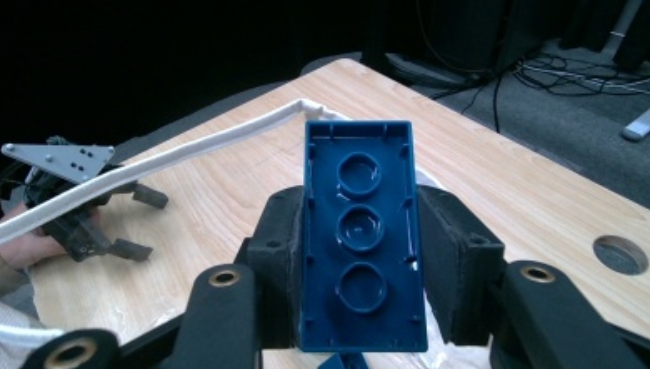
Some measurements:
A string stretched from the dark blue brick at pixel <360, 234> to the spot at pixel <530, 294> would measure 4.5 cm.
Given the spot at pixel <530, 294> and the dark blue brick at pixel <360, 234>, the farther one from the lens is the dark blue brick at pixel <360, 234>.
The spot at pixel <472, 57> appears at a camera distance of 163.3 cm.
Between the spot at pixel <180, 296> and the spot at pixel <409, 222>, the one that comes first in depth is the spot at pixel <409, 222>.
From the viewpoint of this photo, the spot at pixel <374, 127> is 11.4 cm away.
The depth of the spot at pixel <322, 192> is 10.6 cm.
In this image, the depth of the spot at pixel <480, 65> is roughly 163.3 cm.
